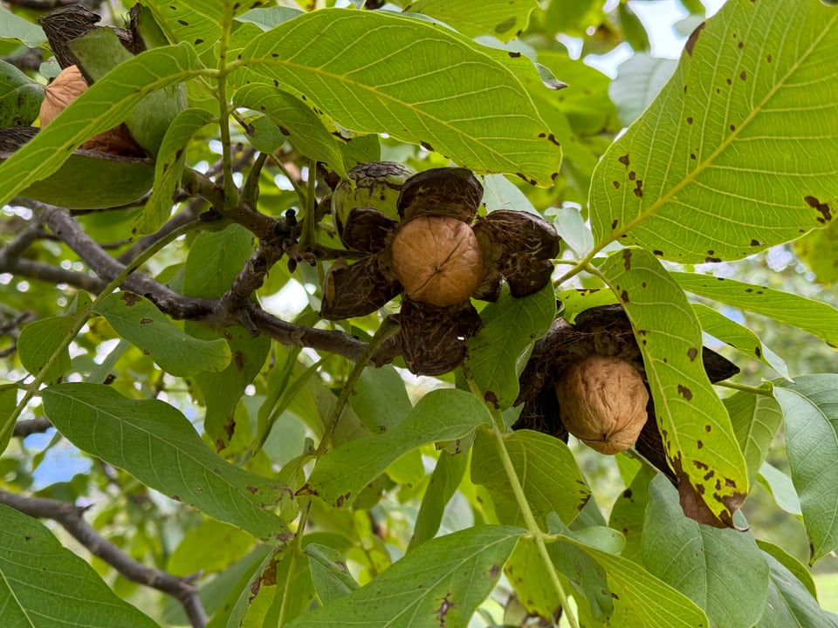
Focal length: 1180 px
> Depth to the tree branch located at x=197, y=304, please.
Roughly 21.5 inches.
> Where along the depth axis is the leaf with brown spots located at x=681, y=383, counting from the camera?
Roughly 16.0 inches.
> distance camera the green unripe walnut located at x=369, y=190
Roughly 17.9 inches.
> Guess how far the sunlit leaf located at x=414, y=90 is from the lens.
Roughly 15.6 inches.
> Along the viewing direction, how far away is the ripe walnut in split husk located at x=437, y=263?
Roughly 16.8 inches.
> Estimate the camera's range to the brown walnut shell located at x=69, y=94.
Roughly 17.4 inches.
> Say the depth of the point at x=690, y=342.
Roughly 15.6 inches.
